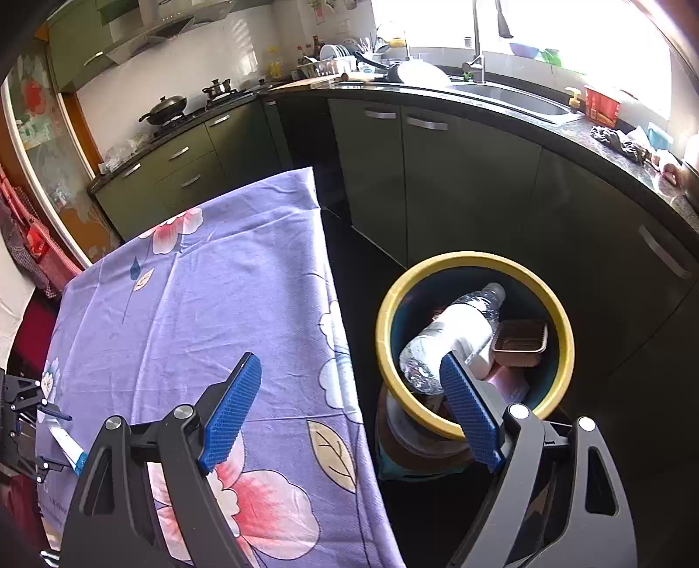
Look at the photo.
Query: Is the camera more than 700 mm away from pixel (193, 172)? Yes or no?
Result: Yes
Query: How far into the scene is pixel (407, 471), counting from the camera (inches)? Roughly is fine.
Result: 18 in
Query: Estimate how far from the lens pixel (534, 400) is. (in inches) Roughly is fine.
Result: 9 in
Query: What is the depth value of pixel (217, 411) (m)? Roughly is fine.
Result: 0.07 m
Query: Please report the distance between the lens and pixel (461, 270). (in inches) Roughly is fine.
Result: 13 in
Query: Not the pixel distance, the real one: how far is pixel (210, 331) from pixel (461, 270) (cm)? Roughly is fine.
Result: 31 cm
